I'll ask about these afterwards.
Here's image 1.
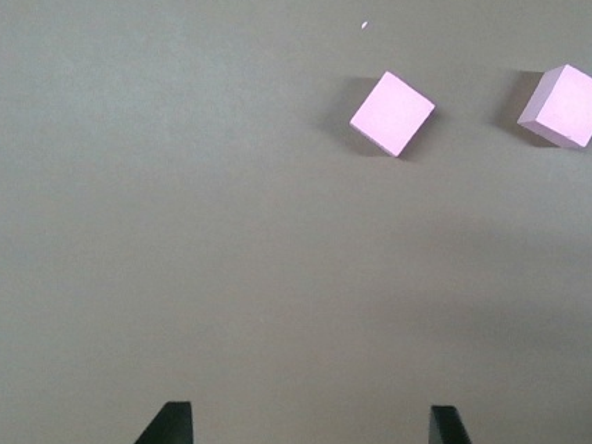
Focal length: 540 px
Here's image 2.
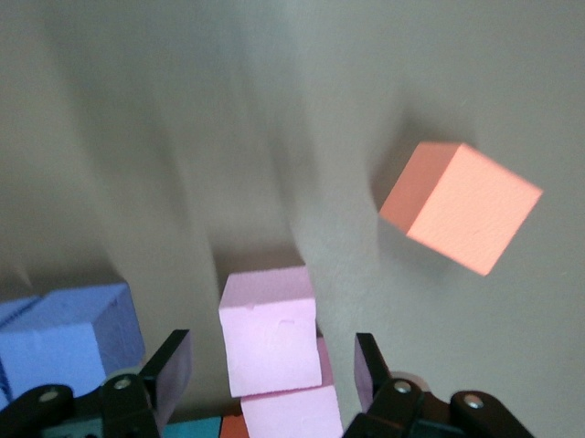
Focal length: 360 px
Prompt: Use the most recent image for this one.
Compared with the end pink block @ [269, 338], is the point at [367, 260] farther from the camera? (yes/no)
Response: yes

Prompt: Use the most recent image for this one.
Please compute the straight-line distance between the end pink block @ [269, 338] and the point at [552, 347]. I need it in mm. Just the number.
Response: 260

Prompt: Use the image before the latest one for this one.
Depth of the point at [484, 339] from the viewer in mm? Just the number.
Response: 617

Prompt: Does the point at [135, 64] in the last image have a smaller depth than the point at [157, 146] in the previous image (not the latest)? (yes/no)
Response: yes

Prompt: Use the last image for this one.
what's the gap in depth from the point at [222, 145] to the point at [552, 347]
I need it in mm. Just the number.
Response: 55

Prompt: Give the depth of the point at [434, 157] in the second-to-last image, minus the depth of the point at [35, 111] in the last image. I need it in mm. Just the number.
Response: 361

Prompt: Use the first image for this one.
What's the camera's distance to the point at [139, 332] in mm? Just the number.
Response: 649

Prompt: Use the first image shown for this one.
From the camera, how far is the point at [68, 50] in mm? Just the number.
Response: 616

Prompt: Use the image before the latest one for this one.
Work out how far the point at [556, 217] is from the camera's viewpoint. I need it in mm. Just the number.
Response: 594

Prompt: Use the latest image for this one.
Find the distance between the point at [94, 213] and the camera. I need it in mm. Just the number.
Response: 254

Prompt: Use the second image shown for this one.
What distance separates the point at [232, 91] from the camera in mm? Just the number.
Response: 241

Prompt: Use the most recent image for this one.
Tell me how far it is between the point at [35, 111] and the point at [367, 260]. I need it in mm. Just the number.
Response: 256

